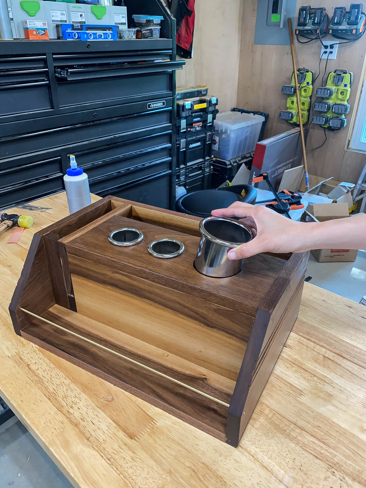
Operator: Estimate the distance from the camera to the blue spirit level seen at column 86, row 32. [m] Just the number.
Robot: 1.60
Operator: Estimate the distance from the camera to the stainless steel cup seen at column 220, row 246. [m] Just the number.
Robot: 0.84
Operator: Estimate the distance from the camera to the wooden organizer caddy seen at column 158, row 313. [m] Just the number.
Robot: 0.89
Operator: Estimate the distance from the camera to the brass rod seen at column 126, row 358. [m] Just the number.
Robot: 0.89
